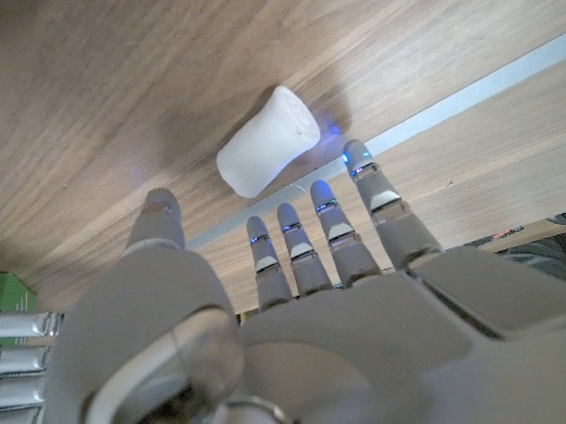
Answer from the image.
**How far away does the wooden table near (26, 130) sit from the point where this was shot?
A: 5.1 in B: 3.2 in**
A

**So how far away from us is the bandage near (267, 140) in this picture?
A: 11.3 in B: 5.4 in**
B

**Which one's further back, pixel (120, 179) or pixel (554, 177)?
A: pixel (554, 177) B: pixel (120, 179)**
A

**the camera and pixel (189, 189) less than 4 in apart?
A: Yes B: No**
B

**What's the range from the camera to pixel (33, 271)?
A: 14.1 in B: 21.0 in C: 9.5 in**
C

